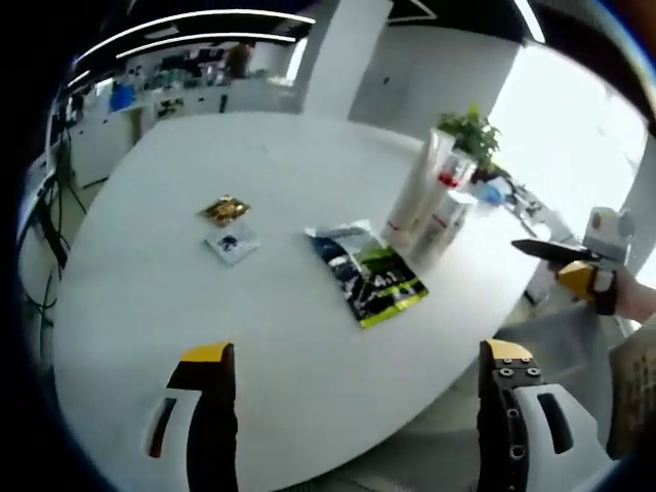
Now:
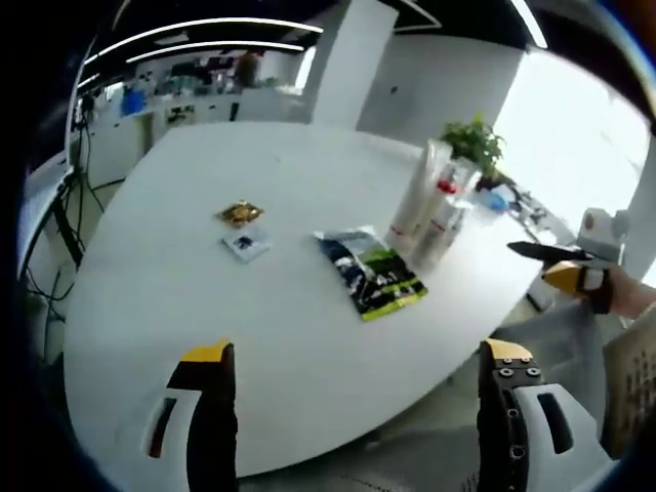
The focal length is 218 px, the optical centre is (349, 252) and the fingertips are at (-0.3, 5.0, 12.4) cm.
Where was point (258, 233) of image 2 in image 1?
[244, 232]
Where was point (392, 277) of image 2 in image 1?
[390, 277]
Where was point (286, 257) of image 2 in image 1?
[276, 257]
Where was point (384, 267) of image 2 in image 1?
[382, 266]
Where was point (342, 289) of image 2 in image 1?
[338, 292]
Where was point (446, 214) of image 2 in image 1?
[448, 209]
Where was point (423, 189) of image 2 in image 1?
[424, 182]
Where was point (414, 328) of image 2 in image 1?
[415, 330]
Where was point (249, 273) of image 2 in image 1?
[237, 275]
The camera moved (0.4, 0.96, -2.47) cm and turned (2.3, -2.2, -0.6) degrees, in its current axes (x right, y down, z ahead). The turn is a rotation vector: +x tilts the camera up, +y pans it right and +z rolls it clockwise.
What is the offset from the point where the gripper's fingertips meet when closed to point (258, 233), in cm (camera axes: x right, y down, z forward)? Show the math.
Same point in image 1: (244, 232)
Lens distortion: small
Corrected for the turn = (244, 232) rotated by (-2.3, 2.2, 0.6) degrees = (255, 240)
Disparity in y = 240 - 233 = 7 px, too small to triangulate
Depth ≈ 30.1 cm
Right of the camera ≈ -13.4 cm
Down from the camera ≈ -2.7 cm
Offset = (right, down, depth) - fingertips = (-13.4, -2.7, 30.1) - (-0.3, 5.0, 12.4) = (-13.1, -7.7, 17.7) cm
Between the fingers? no
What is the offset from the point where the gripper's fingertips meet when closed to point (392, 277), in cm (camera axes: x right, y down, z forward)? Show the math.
Same point in image 1: (390, 277)
Lens distortion: small
Corrected for the turn = (390, 277) rotated by (-2.3, 2.2, 0.6) degrees = (399, 287)
Disparity in y = 287 - 277 = 10 px
Pixels from centre = 287 - 252 = 35 px
Depth = (focal length * move down - pixels from centre * move ahead) / disparity = (218 * 0.96 - 35 * (-2.47)) / 10 = (209.28 - (-86.45)) / 10 = 295.73 / 10 = 29.6 cm
Right of the camera = (x - centre x) * depth / focal length = (392 - 349) * 29.6 / 218 = 5.8 cm
Down from the camera = (y - centre y) * depth / focal length = (277 - 252) * 29.6 / 218 = 3.4 cm
Offset = (right, down, depth) - fingertips = (5.8, 3.4, 29.6) - (-0.3, 5.0, 12.4) = (6.1, -1.6, 17.2) cm
Between the fingers? no
